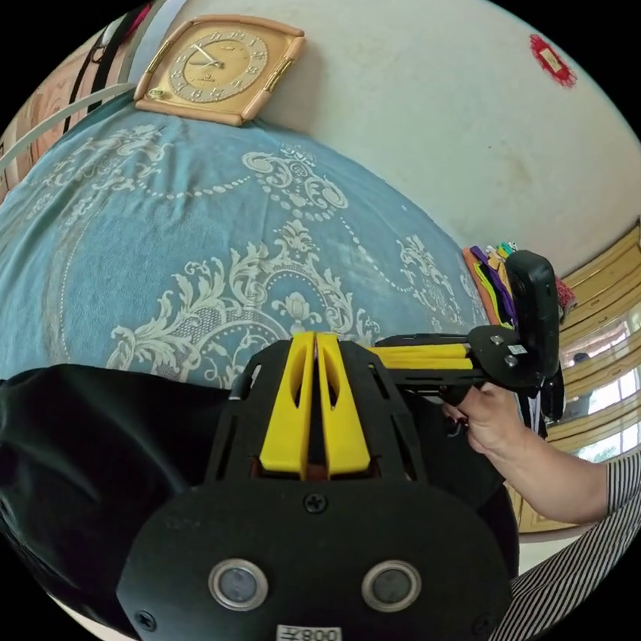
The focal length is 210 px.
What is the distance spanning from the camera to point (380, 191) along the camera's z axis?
65.9 centimetres

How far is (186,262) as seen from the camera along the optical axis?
226mm

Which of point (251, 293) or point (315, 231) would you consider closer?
point (251, 293)

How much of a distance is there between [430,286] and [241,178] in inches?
20.74

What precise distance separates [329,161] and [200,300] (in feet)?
2.027

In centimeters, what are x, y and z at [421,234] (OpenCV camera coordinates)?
(36.5, -31.5, 69.4)

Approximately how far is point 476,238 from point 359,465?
54.03 inches

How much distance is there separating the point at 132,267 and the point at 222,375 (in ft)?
0.561

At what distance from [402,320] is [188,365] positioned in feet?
1.193

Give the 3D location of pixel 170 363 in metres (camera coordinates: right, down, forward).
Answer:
(-0.146, 0.039, 0.173)

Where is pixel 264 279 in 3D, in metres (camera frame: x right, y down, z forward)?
(-0.074, -0.055, 0.275)

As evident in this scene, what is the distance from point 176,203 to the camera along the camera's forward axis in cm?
24.9

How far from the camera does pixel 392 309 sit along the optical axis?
396 mm

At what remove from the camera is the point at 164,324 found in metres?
0.185

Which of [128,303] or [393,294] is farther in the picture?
[393,294]

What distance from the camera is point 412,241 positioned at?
0.611m

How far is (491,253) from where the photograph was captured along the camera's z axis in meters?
0.835

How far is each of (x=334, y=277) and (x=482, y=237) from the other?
1159mm

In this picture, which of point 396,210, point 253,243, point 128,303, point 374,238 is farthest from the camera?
point 396,210

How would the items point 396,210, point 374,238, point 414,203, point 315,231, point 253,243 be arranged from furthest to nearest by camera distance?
point 414,203 > point 396,210 > point 374,238 > point 315,231 > point 253,243

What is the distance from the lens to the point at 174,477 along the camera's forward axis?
0.357 feet

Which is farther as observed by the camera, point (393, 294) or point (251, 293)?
point (393, 294)

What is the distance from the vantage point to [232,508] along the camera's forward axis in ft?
0.128
